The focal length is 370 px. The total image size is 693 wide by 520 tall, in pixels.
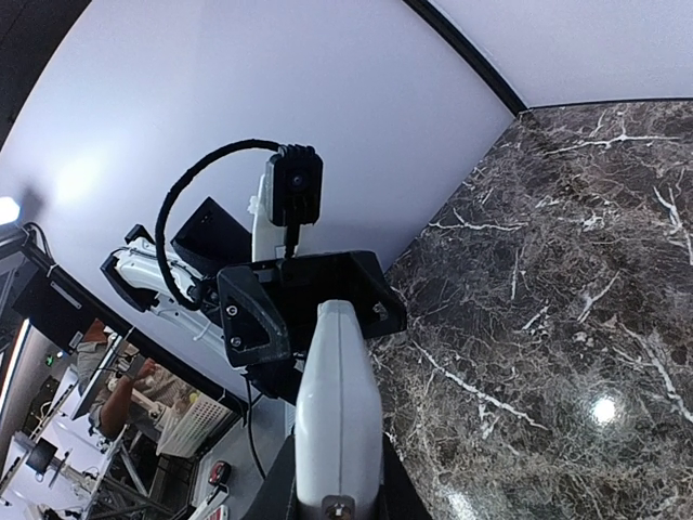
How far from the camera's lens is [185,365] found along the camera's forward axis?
2.774 ft

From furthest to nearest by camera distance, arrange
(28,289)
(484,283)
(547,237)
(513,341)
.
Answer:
(28,289)
(484,283)
(547,237)
(513,341)

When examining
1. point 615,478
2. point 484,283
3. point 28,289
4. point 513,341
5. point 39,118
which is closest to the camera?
point 615,478

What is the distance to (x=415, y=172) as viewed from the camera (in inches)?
30.96

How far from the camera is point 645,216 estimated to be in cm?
31.2

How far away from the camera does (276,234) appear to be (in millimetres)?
270

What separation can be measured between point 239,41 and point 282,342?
71.3cm

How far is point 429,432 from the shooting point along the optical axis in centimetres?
39.9

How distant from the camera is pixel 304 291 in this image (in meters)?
0.264

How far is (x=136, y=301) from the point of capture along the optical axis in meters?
0.518

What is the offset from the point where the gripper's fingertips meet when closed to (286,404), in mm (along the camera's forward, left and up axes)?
(646, 106, -251)

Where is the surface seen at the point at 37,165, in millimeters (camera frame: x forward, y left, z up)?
(656, 702, 225)

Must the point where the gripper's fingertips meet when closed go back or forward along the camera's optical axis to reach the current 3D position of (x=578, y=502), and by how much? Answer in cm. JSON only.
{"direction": "back", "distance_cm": 4.2}

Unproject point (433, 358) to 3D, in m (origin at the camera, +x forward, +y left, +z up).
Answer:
(0.485, -0.133, -0.133)

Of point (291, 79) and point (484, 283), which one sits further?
point (291, 79)

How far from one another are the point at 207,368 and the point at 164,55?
735mm

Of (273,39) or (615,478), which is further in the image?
(273,39)

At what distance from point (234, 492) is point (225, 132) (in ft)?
2.442

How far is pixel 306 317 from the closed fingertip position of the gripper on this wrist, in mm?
172

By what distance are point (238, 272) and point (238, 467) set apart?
2.203 ft

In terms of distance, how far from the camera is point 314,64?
2.293 feet

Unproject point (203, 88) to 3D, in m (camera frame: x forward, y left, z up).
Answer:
(0.680, 0.276, 0.358)

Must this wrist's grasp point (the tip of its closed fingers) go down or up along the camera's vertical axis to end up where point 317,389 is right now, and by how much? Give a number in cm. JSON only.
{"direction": "up", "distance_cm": 2.6}

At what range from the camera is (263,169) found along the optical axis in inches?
29.29

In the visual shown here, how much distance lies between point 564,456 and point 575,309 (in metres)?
0.159

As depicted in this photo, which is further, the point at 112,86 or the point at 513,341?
the point at 112,86

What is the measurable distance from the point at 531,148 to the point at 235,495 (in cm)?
89.1
